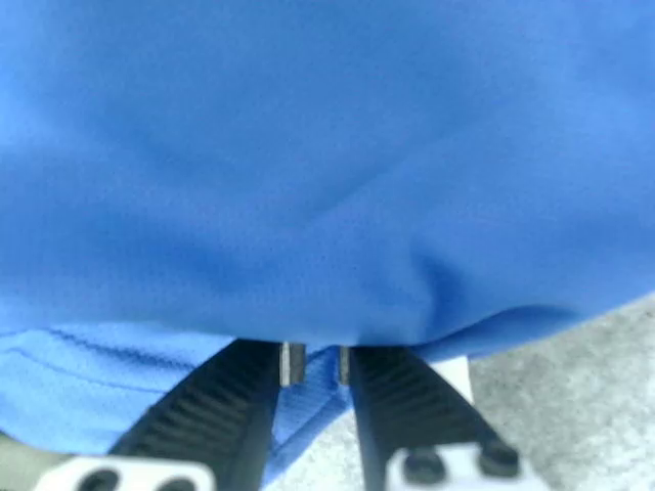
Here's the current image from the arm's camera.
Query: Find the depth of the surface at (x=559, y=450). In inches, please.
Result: 5.9 inches
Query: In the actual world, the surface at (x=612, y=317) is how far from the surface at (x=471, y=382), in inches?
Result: 1.6 inches
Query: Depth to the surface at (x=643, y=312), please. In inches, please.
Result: 4.8 inches
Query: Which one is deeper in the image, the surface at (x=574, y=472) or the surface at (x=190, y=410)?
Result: The surface at (x=574, y=472)
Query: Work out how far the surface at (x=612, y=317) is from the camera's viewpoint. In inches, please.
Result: 4.8 inches
